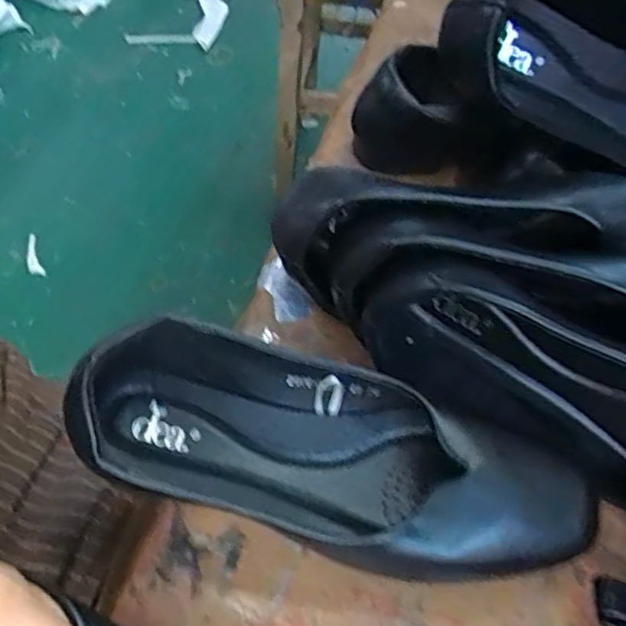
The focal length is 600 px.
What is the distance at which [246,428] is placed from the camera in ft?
0.95

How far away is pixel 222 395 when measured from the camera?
0.29 m

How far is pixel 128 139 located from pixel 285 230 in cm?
129.9

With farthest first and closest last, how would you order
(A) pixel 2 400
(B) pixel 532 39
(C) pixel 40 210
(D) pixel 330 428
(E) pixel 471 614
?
(C) pixel 40 210 → (A) pixel 2 400 → (B) pixel 532 39 → (D) pixel 330 428 → (E) pixel 471 614

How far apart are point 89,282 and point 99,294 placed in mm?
38

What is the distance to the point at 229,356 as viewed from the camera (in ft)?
0.93

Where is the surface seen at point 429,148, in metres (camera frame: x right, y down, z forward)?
(0.070, -0.099, 0.364)

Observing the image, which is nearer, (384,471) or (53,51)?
(384,471)

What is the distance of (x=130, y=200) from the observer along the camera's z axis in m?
1.38

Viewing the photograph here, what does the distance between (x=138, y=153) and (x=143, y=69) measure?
0.990 feet

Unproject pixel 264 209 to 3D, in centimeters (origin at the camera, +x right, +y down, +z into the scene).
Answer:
(-10.9, -23.3, 135.7)

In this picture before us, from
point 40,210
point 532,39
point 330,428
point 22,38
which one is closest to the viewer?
point 330,428

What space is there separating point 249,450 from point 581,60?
0.27 meters

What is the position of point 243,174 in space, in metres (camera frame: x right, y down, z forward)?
(-0.163, -0.326, 1.420)

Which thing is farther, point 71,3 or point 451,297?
point 71,3

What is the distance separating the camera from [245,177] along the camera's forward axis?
1.42 meters

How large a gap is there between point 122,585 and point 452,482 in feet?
0.48

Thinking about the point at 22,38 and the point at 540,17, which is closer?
the point at 540,17

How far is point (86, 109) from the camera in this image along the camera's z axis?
5.049 feet

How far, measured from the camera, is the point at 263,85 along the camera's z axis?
5.326ft

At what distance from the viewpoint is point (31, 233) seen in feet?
4.10

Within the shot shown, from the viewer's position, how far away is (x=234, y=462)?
11.00 inches

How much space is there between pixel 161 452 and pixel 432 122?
23.8 centimetres
